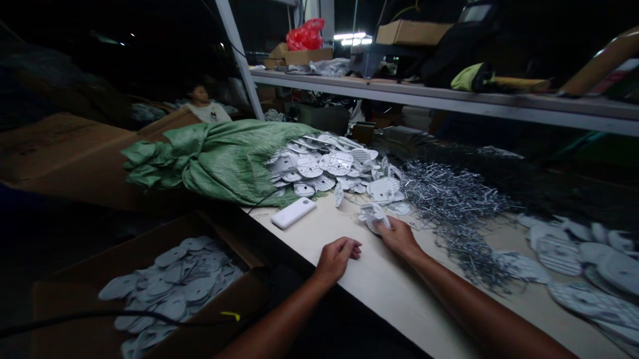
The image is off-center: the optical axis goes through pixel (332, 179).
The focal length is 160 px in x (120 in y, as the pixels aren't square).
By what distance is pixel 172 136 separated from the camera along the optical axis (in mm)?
543

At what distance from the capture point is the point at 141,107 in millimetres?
2002

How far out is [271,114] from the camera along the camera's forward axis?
245.0cm

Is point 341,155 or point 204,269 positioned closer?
point 341,155

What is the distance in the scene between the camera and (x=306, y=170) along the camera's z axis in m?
0.600

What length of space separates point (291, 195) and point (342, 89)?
49.6 cm

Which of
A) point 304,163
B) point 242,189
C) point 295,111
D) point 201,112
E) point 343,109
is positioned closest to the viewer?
point 242,189

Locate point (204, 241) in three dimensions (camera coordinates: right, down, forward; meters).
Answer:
(-0.780, 0.501, 0.966)

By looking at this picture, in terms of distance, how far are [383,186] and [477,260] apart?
354 mm

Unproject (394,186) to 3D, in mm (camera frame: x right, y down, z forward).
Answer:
(228, 31, 583)

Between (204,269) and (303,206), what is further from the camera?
(204,269)

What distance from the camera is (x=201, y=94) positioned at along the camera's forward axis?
143.1cm

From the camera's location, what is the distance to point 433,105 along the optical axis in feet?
1.234

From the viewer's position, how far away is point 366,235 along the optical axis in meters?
0.477

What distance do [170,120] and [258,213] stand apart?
68.0cm

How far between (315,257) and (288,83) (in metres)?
0.783

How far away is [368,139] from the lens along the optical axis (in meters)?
1.018

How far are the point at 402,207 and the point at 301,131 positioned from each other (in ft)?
1.799

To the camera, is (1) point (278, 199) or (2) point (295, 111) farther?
(2) point (295, 111)

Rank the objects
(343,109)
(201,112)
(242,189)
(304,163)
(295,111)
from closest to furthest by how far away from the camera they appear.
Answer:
(242,189) → (304,163) → (295,111) → (343,109) → (201,112)

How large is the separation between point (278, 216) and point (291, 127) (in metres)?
0.453

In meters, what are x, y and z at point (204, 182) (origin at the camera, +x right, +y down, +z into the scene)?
(-0.417, 0.010, 0.516)

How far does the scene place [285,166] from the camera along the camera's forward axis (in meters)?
0.591
